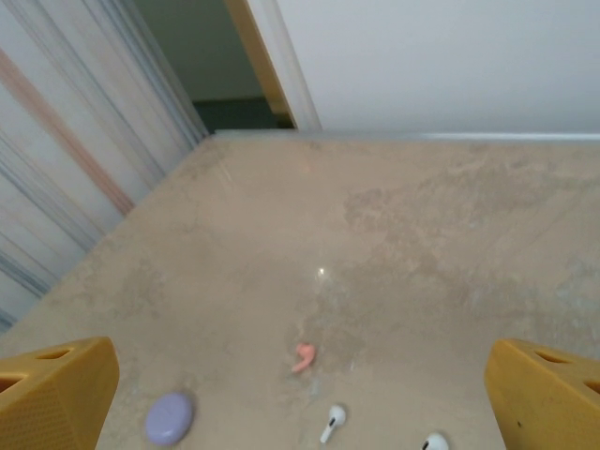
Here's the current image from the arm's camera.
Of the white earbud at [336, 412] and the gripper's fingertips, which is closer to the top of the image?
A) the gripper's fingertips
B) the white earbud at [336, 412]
A) the gripper's fingertips

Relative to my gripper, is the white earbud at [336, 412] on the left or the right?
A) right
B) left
A) right

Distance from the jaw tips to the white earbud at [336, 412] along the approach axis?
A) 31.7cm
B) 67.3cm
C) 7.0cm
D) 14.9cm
D) 14.9cm

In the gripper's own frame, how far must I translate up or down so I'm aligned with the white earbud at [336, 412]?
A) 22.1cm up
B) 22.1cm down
B) 22.1cm down

